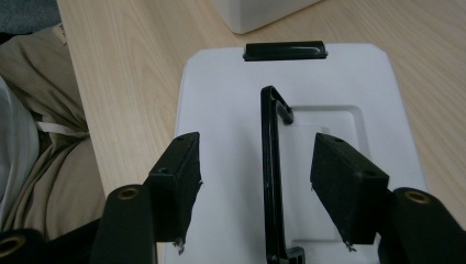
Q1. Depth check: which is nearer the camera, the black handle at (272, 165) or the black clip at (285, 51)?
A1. black handle

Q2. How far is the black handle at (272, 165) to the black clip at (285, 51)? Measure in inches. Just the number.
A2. 4.8

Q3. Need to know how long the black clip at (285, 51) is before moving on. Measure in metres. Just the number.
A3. 0.071

